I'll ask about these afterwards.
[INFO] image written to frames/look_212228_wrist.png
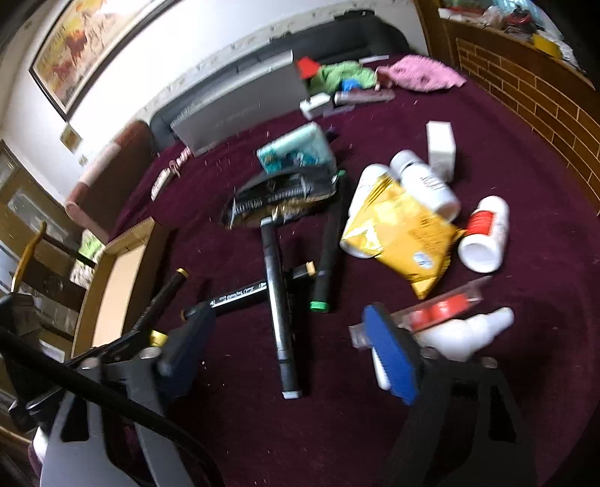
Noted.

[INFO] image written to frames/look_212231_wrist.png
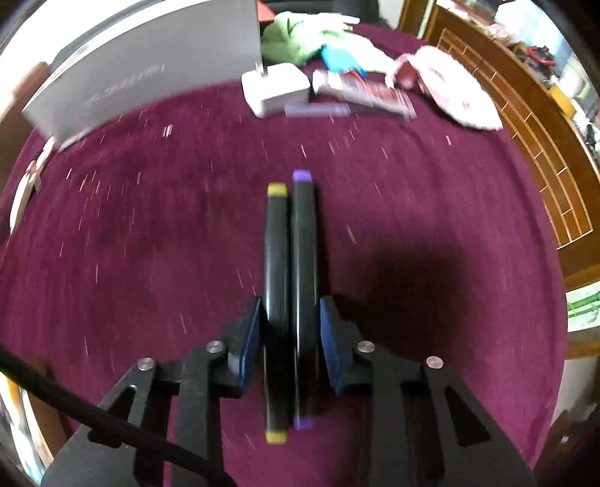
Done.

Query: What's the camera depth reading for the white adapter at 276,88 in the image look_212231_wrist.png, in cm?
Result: Estimated at 15.4 cm.
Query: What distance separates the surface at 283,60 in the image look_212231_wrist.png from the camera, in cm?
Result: 19.7 cm, roughly.
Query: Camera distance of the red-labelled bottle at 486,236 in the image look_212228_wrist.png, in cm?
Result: Somewhere near 10.8 cm.
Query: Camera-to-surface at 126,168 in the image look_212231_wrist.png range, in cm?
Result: The depth is 16.1 cm.
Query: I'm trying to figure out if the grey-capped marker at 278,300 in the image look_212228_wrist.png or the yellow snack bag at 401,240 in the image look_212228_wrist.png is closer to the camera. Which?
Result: I'd say the yellow snack bag.
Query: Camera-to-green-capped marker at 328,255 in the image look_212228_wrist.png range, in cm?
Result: Looks like 17.9 cm.
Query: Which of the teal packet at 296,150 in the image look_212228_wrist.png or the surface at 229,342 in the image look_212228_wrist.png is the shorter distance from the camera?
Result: That would be the surface at 229,342 in the image look_212228_wrist.png.
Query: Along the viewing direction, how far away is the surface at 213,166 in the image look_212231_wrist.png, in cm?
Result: Maybe 15.8 cm.
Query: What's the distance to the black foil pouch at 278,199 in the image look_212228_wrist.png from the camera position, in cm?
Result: The camera is 22.2 cm from the black foil pouch at 278,199 in the image look_212228_wrist.png.
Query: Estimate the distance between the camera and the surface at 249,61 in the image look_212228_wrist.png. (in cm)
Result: About 102.8 cm.
